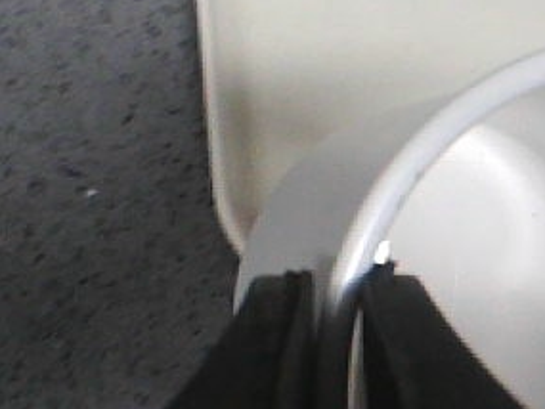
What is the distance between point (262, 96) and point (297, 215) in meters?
0.102

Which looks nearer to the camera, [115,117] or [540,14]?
[115,117]

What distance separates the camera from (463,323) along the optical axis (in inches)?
7.70

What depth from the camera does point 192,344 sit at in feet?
0.890

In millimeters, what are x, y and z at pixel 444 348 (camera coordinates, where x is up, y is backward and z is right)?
(-15, -98, 18)

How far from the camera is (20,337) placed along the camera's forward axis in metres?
0.260

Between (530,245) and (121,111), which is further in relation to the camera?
(121,111)

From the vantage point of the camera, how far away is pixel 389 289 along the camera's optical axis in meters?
0.113

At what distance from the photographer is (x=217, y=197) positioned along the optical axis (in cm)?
26.7

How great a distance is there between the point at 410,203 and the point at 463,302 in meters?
0.023

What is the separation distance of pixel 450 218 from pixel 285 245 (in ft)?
0.118

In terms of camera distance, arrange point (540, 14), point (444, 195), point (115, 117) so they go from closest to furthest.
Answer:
point (444, 195) → point (115, 117) → point (540, 14)

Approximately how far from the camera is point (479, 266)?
197 mm

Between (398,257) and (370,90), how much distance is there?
0.375ft

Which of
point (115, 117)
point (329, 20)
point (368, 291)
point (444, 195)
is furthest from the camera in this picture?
point (329, 20)

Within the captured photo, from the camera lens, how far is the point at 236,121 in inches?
11.15

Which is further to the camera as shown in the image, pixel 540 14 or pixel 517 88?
pixel 540 14

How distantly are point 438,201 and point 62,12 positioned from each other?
13.9 centimetres

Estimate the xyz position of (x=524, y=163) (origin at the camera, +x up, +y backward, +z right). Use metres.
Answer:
(0.009, -0.194, 0.053)

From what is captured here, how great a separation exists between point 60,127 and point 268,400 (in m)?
0.199

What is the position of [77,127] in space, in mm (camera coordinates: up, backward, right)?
(22, -273, -56)

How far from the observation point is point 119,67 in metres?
0.279

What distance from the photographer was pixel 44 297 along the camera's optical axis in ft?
0.864
